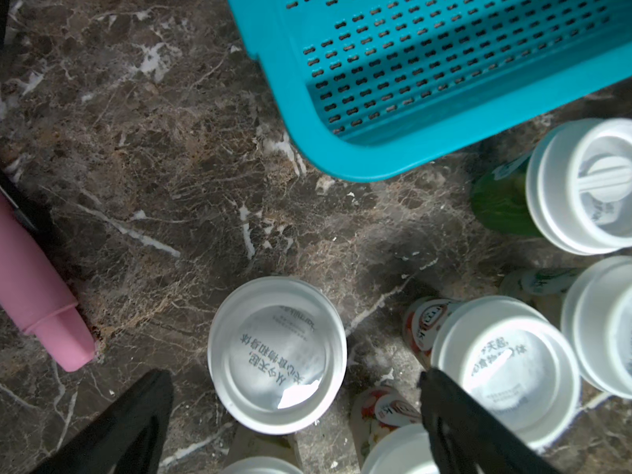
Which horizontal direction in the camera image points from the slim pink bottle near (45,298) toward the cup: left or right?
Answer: Right
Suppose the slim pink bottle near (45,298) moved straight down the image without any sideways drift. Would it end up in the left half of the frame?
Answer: Yes
